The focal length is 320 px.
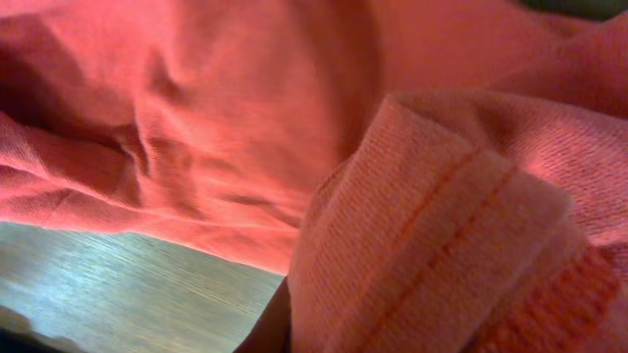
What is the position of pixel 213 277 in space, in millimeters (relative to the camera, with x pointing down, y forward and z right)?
(64, 200, -61)

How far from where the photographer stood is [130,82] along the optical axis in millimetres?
144

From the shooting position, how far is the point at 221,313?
0.21 m

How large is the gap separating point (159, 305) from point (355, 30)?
0.704 feet

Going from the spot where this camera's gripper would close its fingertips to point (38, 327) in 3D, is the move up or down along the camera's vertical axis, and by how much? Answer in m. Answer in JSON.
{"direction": "down", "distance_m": 0.090}

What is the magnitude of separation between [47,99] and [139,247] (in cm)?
9.5

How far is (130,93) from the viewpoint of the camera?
14.6 cm

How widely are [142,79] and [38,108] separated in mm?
61

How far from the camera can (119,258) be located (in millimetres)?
205

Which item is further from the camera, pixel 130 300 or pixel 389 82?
pixel 130 300

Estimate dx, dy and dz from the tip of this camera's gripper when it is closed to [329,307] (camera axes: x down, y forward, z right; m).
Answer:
(-0.006, -0.026, 0.004)

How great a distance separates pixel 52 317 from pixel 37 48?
0.21 metres

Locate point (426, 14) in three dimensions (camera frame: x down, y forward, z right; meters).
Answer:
(-0.060, 0.116, 0.042)

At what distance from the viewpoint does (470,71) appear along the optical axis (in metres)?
0.12

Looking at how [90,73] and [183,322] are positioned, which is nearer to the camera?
[90,73]

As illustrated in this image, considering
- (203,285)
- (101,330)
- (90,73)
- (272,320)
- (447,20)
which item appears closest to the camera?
(272,320)

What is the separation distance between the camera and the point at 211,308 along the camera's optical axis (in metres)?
0.21

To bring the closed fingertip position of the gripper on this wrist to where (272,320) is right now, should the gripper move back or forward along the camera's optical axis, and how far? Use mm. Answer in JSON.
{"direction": "back", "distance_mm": 29}

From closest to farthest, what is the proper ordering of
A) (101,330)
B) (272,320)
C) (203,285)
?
(272,320), (203,285), (101,330)

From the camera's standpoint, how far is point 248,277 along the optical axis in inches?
7.67

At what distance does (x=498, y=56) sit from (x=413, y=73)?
3.1cm

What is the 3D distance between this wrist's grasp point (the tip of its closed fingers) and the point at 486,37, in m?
0.11

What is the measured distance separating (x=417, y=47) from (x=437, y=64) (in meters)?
0.01

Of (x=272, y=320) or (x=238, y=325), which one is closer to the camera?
(x=272, y=320)

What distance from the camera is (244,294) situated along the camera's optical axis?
20.2 cm

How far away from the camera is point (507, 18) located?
11.3cm

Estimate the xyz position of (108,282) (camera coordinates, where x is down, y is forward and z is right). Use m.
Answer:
(0.074, 0.218, -0.140)
